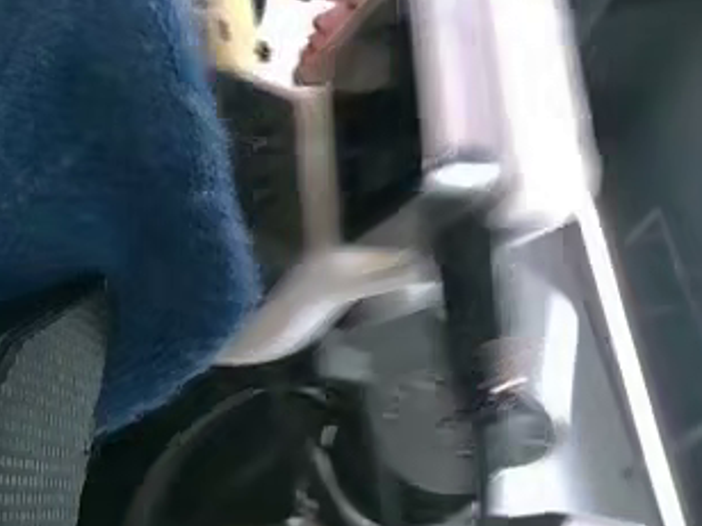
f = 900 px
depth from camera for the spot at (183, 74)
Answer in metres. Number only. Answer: 0.085
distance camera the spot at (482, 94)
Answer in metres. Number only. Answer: 0.139
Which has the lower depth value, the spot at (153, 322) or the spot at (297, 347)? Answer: spot at (153, 322)
